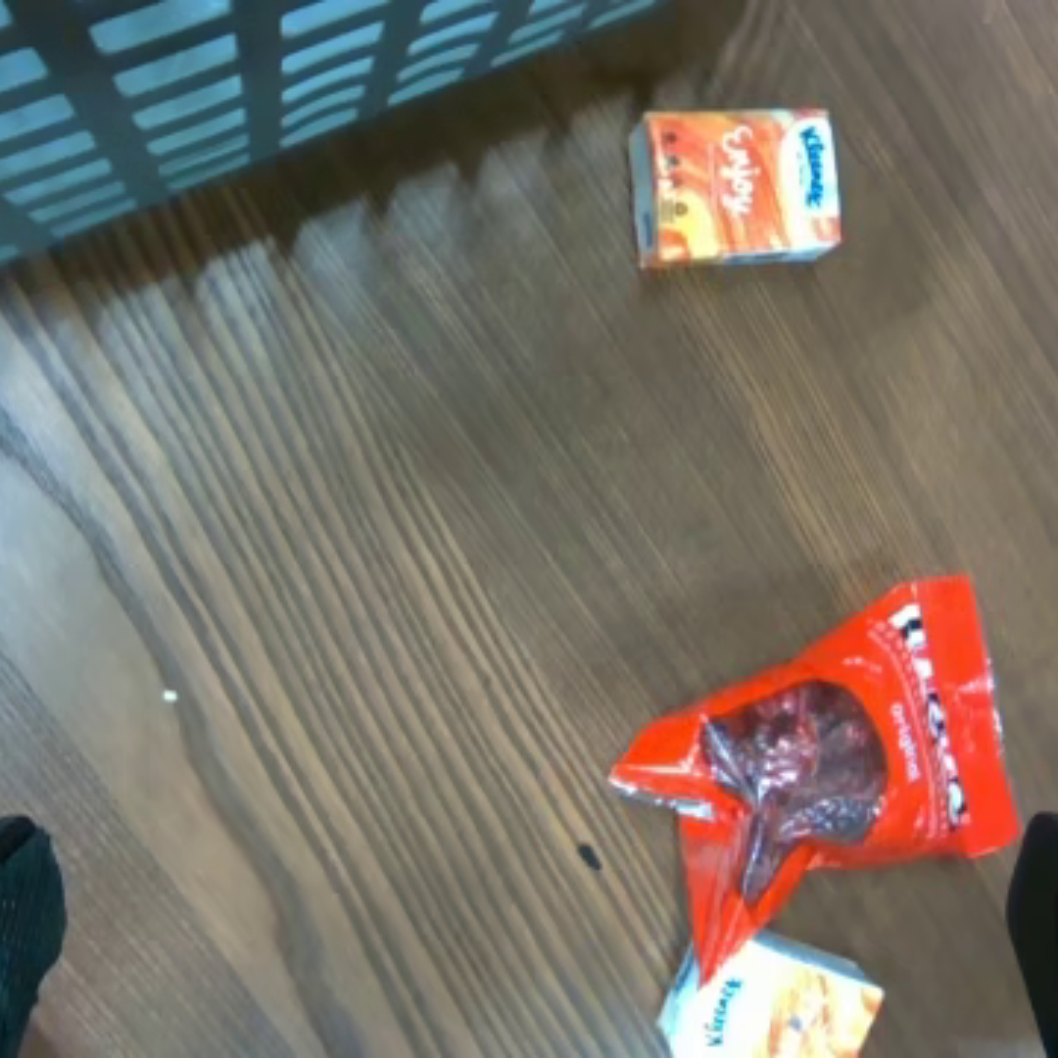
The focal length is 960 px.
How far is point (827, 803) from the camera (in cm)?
34.2
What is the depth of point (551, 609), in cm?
36.4
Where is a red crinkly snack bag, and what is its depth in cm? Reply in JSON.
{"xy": [833, 765], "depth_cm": 34.2}
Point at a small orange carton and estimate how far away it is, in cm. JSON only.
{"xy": [733, 166], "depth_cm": 34.6}
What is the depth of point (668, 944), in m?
0.376
